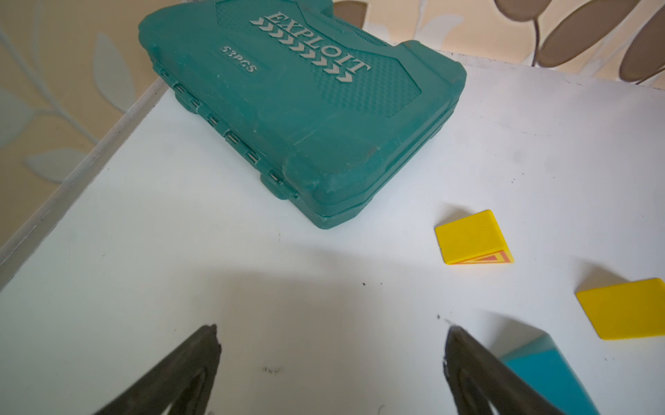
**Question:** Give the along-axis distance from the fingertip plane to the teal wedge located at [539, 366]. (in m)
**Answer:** The teal wedge located at [539, 366] is 0.011 m ahead.

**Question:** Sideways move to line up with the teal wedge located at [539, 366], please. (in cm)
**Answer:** About 10.9 cm to the right.

